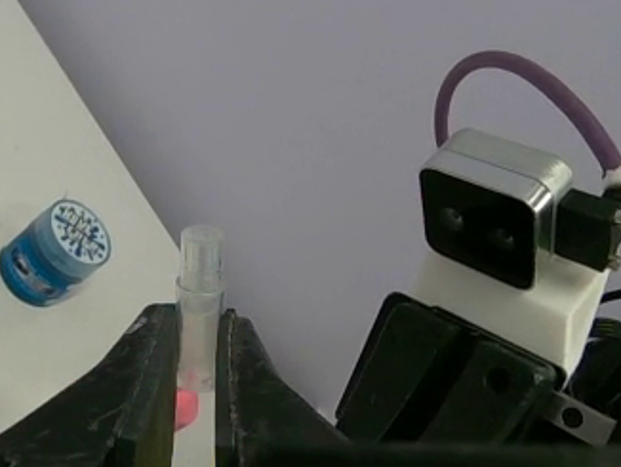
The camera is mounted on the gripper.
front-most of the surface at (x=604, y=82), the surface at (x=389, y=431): the surface at (x=389, y=431)
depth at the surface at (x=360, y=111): 77.8 cm
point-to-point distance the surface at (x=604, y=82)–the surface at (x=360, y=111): 22.5 cm
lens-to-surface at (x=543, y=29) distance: 71.0 cm
